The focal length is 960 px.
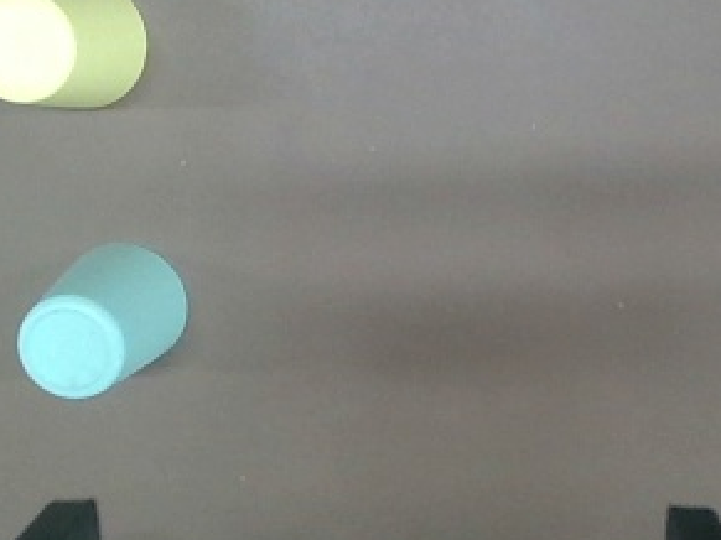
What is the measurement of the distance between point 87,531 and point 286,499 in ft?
1.553

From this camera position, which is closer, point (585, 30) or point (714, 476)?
point (585, 30)

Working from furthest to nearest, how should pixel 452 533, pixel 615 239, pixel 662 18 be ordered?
pixel 452 533
pixel 615 239
pixel 662 18

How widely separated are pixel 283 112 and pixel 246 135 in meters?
0.026

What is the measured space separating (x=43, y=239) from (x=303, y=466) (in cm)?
20.8

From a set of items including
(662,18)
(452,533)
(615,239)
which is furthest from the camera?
(452,533)

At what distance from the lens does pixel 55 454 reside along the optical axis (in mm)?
626

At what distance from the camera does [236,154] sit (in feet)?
1.857

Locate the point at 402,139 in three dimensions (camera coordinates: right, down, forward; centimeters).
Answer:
(2.5, -7.6, 55.3)

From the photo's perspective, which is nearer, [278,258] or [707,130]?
[707,130]

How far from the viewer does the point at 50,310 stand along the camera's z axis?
0.514 m

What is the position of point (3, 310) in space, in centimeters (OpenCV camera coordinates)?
(-21.3, 2.3, 60.6)

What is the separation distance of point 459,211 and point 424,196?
2.2 cm

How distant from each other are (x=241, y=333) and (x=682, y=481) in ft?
0.930

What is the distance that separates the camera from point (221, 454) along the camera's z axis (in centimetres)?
61.3

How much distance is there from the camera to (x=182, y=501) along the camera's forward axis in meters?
0.624

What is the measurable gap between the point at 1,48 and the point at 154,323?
0.168 meters

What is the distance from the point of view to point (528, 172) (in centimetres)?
54.9

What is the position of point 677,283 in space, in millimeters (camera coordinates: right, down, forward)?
(188, 8, 554)

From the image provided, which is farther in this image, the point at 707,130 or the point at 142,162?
the point at 142,162

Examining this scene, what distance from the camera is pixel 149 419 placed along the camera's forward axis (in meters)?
0.613

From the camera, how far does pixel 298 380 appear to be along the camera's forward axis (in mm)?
596

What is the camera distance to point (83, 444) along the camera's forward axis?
0.622m
